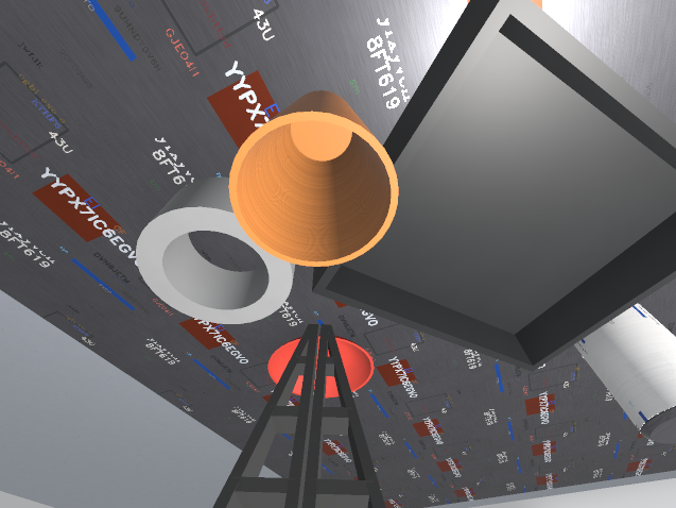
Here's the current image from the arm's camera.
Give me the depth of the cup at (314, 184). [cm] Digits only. 19.8
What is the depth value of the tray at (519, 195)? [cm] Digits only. 24.3
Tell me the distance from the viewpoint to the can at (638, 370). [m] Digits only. 0.269
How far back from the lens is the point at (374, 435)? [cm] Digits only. 49.6
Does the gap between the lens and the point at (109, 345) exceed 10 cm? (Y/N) Y
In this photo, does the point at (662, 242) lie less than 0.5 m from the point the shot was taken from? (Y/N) Y
